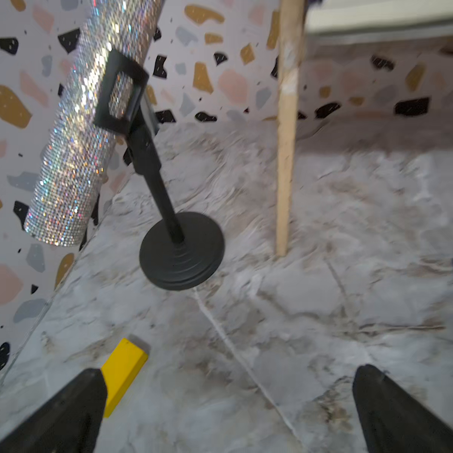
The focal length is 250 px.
Q: How should I move, left or right, to get my gripper in line with the yellow block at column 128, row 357? Answer in a sentence.
A: From the hand's current position, the yellow block is to the left.
Q: Estimate how much forward motion is left before the fingertips draw even with the yellow block. Answer in a sentence.
A: The along-axis distance from the fingertips to the yellow block works out to 11.5 cm.
